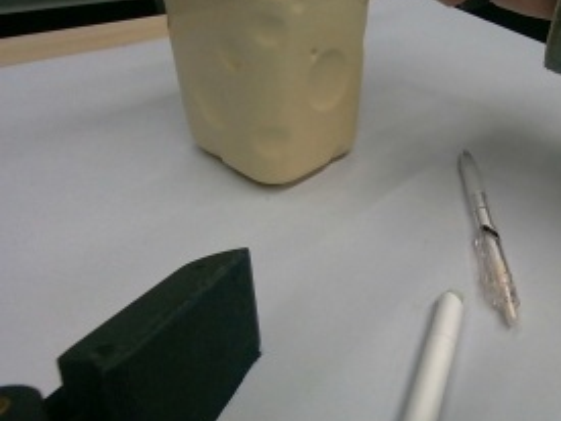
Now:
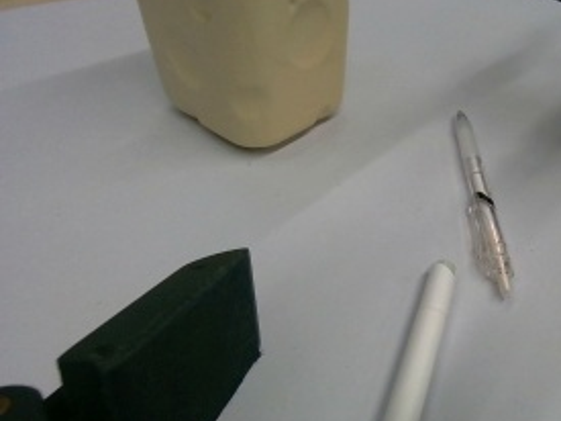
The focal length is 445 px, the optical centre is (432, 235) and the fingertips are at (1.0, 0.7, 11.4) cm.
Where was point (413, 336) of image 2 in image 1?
[424, 360]
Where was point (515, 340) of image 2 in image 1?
[522, 366]
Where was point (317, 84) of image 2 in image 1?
[332, 126]
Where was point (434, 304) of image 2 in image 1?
[444, 331]
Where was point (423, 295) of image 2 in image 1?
[433, 323]
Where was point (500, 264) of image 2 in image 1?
[506, 293]
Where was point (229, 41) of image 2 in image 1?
[255, 87]
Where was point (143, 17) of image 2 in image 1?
[178, 64]
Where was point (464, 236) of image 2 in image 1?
[471, 267]
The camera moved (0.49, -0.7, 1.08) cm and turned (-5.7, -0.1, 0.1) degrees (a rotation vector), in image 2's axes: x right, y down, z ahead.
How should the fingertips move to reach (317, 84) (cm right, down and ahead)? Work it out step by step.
In image 1: (332, 126)
Lens distortion: small
Corrected for the turn = (332, 126) rotated by (5.7, 0.1, -0.1) degrees = (330, 78)
Shift in x = 330 − 317 = 13 px
Pixels from centre = 330 − 432 = -102 px
Depth = (focal length × move right − pixels from centre × move ahead) ÷ shift = (445 × 0.49 − (-102) × 1.08) ÷ 13 = (218.05 − (-110.16)) ÷ 13 = 328.21 ÷ 13 = 25.2 cm
Right of the camera = (x − centre x) × depth ÷ focal length = (317 − 432) × 25.2 ÷ 445 = -6.5 cm
Down from the camera = (y − centre y) × depth ÷ focal length = (84 − 235) × 25.2 ÷ 445 = -8.6 cm
From the fingertips = (right, down, depth) − fingertips = (-6.5, -8.6, 25.2) − (1.0, 0.7, 11.4) = (-7.5, -9.3, 13.8) cm
Between the fingers? no
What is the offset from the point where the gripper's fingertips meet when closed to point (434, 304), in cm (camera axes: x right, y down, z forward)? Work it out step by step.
In image 1: (444, 331)
Lens distortion: small
Corrected for the turn = (444, 331) rotated by (5.7, 0.1, -0.1) degrees = (445, 285)
Shift in y = 285 − 304 = -19 px
Pixels from centre = 285 − 235 = 50 px
Depth = (focal length × move down − pixels from centre × move ahead) ÷ shift = (445 × (-0.7) − 50 × 1.08) ÷ (-19) = (-311.5 − 54) ÷ (-19) = -365.5 ÷ (-19) = 19.2 cm
Right of the camera = (x − centre x) × depth ÷ focal length = (434 − 432) × 19.2 ÷ 445 = 0.1 cm
Down from the camera = (y − centre y) × depth ÷ focal length = (304 − 235) × 19.2 ÷ 445 = 3.0 cm
From the fingertips = (right, down, depth) − fingertips = (0.1, 3.0, 19.2) − (1.0, 0.7, 11.4) = (-0.9, 2.3, 7.8) cm
Between the fingers? no
